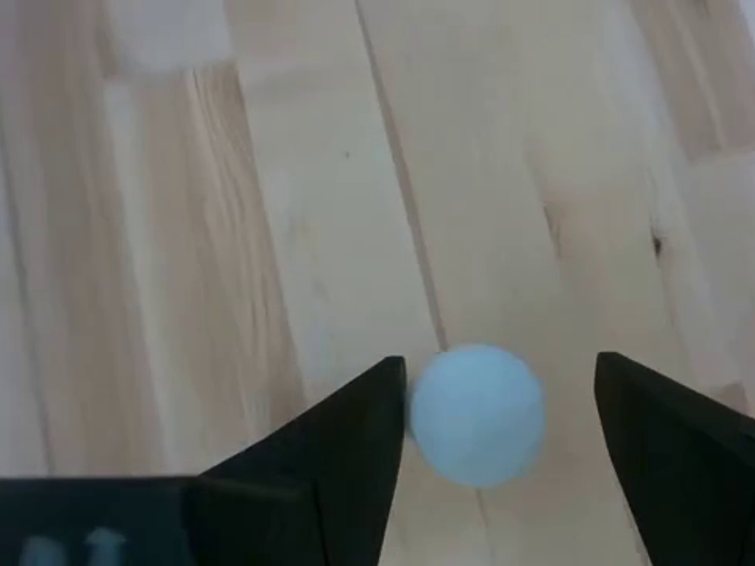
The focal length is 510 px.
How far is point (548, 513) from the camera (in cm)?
15.3
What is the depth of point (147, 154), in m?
0.165
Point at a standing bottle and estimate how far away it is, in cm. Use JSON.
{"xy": [477, 412], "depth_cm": 9.5}
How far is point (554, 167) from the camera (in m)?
0.170
